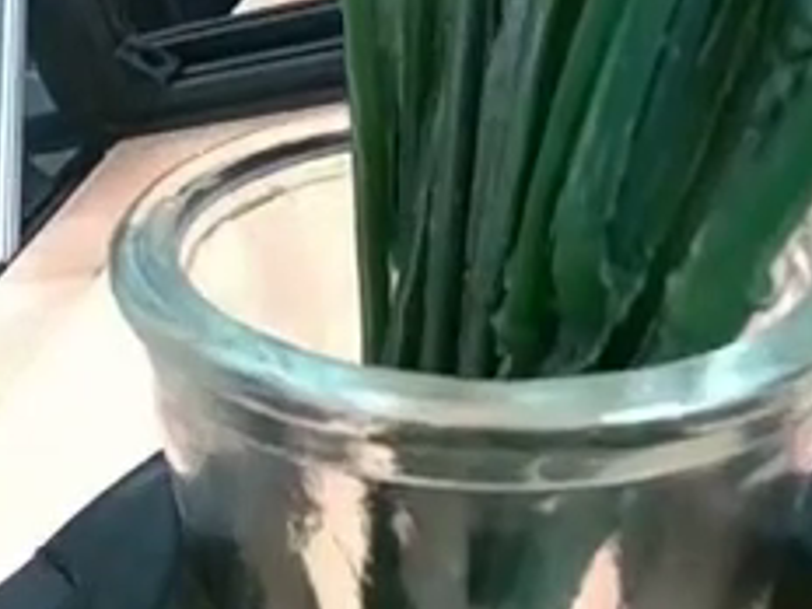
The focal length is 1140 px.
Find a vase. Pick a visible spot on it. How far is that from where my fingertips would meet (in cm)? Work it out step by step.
Where the fingertips would meet: pixel (476, 446), depth ≈ 10.9 cm
Vase: pixel (488, 547), depth ≈ 6.6 cm
Ahead = object depth − fingertip depth = 6.6 − 10.9 = -4.3 cm
Right of the fingertips ≈ -0.3 cm
Down from the fingertips ≈ -0.1 cm
Total distance = √(ahead² + right² + down²) = √((-4.3)² + (-0.3)² + (-0.1)²) = 4.3 cm
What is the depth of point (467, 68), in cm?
6.9
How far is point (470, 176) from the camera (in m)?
0.073
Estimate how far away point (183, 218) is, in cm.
8.6
